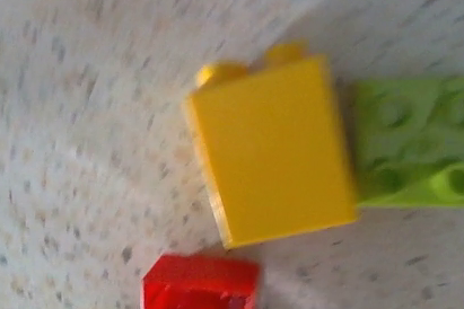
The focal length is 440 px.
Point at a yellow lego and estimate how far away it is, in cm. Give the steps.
Position in the image: (265, 125)
Opposite edges: (253, 73), (290, 234)
Apparent size = √((290 − 253)² + (234 − 73)²) = 165 px
Physical size ≈ 3.8 cm
Depth = focal length × physical size / apparent size = 440 × 3.8 / 165 = 10.1 cm
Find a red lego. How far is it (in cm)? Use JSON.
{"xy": [198, 298], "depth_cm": 12.7}
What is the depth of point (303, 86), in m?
0.095
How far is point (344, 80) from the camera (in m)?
0.124
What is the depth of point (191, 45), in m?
0.128
